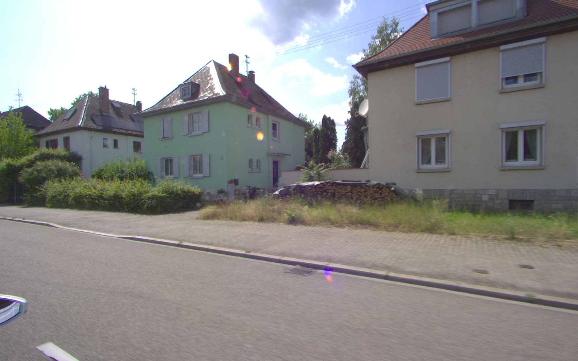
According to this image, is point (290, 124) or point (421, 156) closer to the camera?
point (421, 156)

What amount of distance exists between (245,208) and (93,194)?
11.1 m

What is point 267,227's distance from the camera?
32.9 feet

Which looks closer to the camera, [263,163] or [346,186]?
[346,186]

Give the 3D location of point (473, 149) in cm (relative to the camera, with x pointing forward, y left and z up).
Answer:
(1257, -781, 147)

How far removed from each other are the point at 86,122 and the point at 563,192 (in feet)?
120

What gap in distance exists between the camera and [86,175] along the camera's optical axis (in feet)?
96.8

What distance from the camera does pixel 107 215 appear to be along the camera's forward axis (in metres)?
14.3

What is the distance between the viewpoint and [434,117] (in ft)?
43.6

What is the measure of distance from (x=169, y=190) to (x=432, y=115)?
13.5m

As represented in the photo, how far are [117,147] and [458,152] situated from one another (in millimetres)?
32488

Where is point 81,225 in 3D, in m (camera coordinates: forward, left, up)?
(11.48, 8.09, -1.49)

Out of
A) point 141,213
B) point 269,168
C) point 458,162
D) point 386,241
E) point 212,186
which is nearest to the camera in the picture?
point 386,241

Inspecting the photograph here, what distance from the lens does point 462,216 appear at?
10375 millimetres

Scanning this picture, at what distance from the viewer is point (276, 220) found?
1113 cm

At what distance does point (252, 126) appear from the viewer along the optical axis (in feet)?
72.7

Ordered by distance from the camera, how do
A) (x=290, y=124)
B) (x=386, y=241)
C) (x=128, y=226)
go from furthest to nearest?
1. (x=290, y=124)
2. (x=128, y=226)
3. (x=386, y=241)

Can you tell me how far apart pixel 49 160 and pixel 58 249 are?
2556 centimetres

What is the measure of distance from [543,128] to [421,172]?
4564 millimetres

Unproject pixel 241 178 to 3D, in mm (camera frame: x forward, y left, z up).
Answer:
(21080, 3427, 498)

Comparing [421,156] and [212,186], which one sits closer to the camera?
[421,156]

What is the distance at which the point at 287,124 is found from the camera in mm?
26243

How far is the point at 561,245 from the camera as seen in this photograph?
6.74 meters
